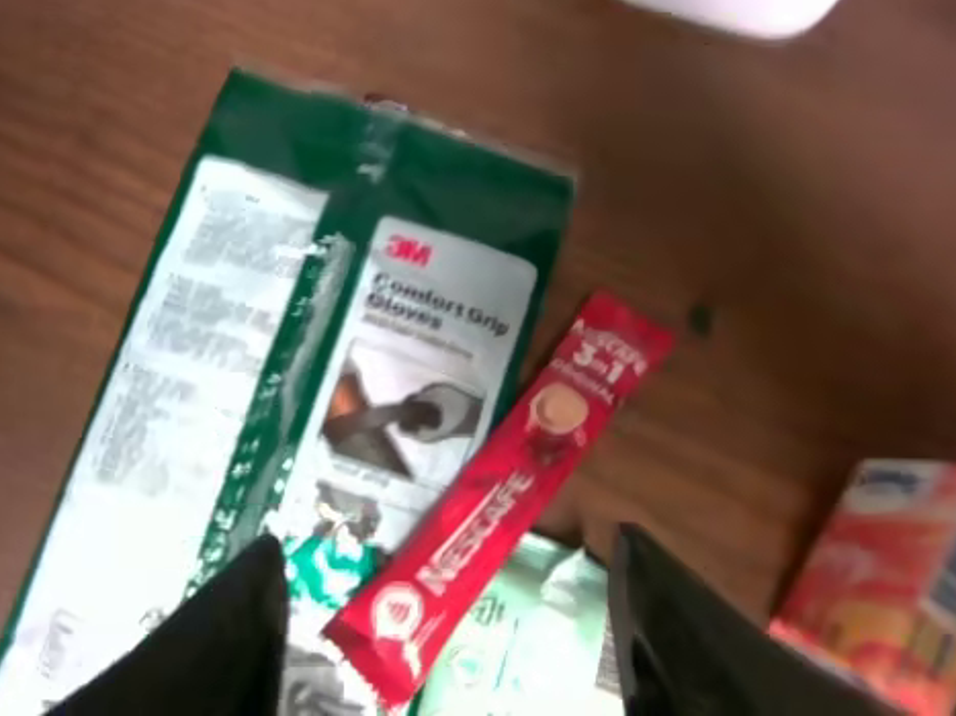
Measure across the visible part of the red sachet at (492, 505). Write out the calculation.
True size ≈ 15.3 cm
Edge pixels: (360, 671), (642, 320)
Apparent size = √((642 − 360)² + (671 − 320)²) = 450 px
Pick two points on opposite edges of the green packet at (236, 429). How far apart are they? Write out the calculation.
True size ≈ 11.5 cm
Edge pixels: (105, 378), (427, 505)
Apparent size = √((427 − 105)² + (505 − 378)²) = 346 px
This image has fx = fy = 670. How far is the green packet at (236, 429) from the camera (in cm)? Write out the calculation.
Depth = focal length × true size / apparent size = 670 × 11.5 / 346 = 22.3 cm
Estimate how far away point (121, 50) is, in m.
0.250
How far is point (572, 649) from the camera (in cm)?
20.6
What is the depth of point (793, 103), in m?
0.269
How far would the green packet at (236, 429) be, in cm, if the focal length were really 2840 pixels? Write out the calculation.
Depth = focal length × true size / apparent size = 2840 × 11.5 / 346 = 94.4 cm
